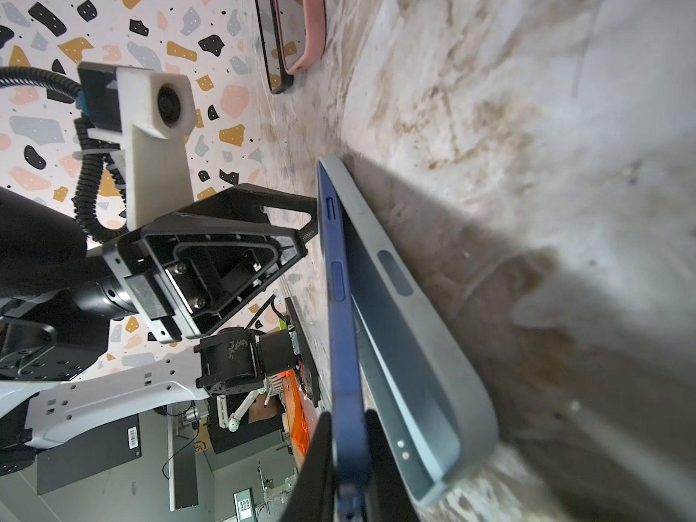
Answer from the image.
(1) The spot at 24,129 — depth (millimetres)?
Solution: The camera is 519 mm from the spot at 24,129.
(2) what is distance of the spot at 403,336 to the camera
Report lengths in millimetres.
Solution: The camera is 91 mm from the spot at 403,336.
(3) Give the 3D distance separating the phone at 338,279 and the spot at 340,416. Report lengths in millimetres.
Solution: Around 41 mm.
(4) Report the point-to-point distance between the case at 416,361 and the spot at 280,97. Report lengths in millimetres.
Solution: Looks like 291 mm.
(5) Find which of the spot at 73,269 and the case at 416,361 lies farther from the camera.
Solution: The spot at 73,269 is deeper.
(6) Guess how far the phone at 338,279 is from the lens. Report lengths in millimetres.
Solution: It's about 99 mm away.
(7) hey which is further back, the spot at 398,440 or the spot at 340,416
Solution: I'd go with the spot at 398,440.
